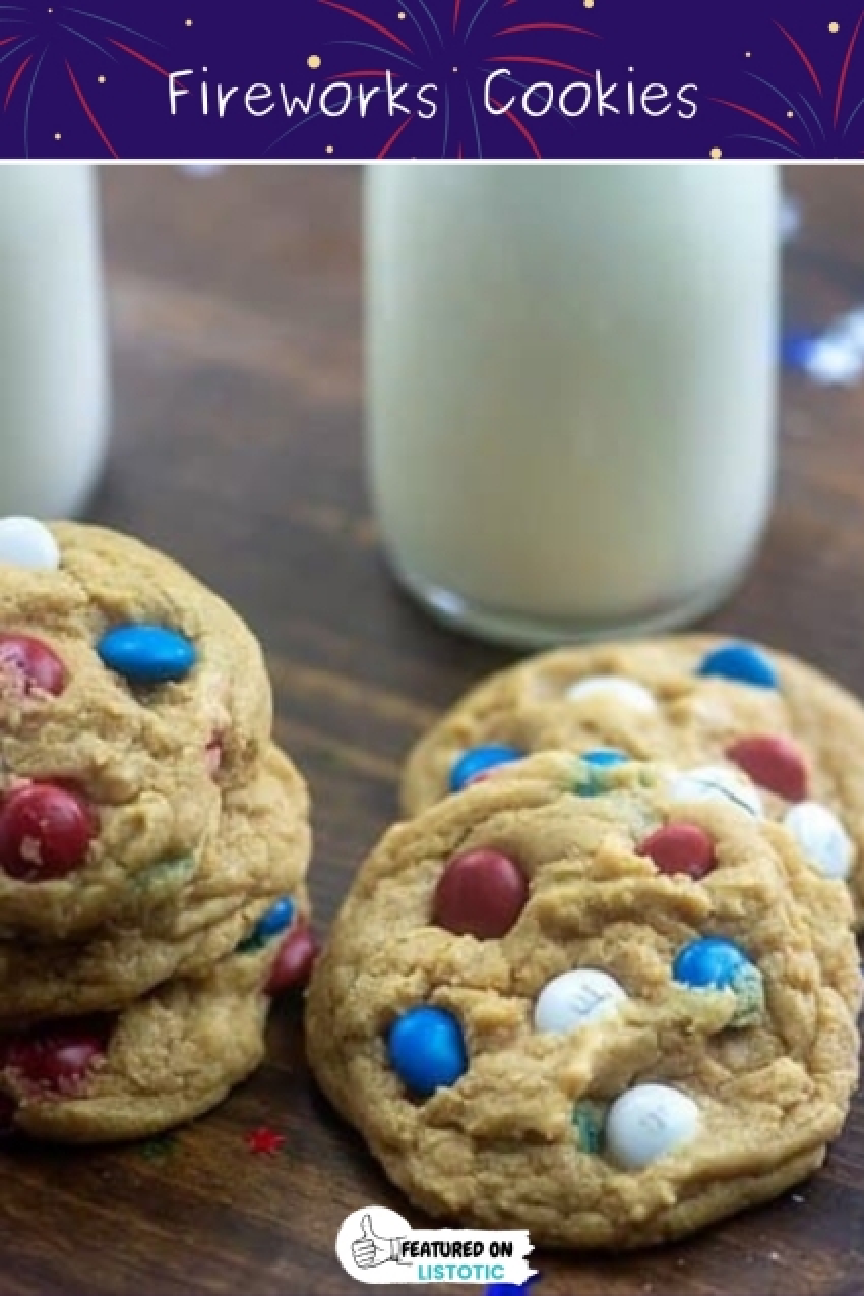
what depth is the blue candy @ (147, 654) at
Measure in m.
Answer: 0.497 m
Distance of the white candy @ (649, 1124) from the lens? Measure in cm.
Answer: 48.8 cm
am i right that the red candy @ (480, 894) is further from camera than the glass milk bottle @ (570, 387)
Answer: Nope
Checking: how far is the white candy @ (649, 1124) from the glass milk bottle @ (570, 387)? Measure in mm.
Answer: 142 mm
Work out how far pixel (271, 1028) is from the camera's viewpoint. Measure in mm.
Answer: 529 mm
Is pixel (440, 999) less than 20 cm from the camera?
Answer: Nope
